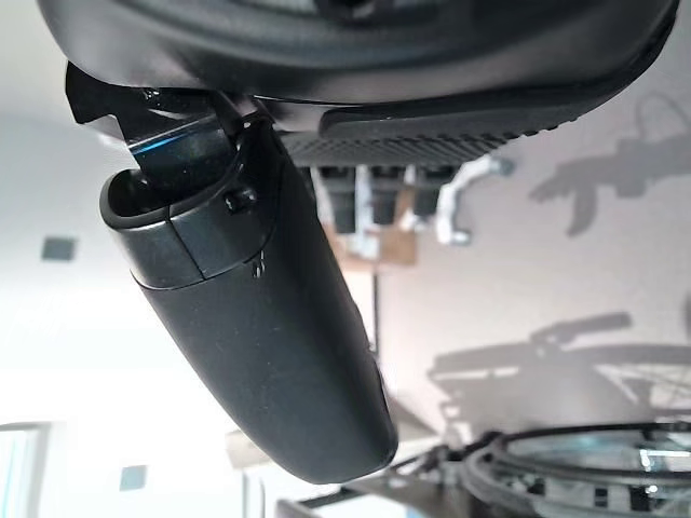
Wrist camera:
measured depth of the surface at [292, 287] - 6.9cm.
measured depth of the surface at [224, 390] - 7.5cm.
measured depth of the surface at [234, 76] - 5.1cm.
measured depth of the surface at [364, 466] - 8.9cm.
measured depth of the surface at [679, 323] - 62.4cm.
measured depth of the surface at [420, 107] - 6.0cm.
